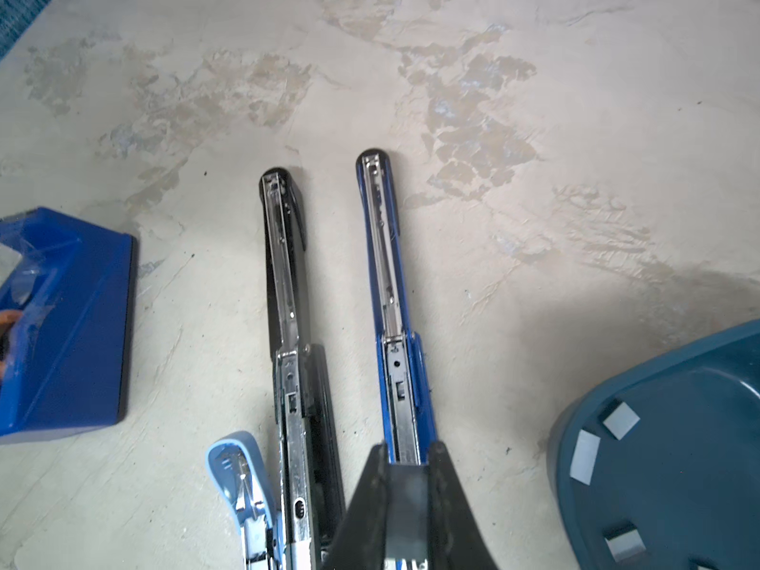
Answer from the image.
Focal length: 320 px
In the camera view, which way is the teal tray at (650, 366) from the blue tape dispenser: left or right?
right
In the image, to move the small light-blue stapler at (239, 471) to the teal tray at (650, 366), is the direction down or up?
up
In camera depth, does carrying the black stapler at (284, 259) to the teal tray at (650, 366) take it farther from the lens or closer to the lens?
closer
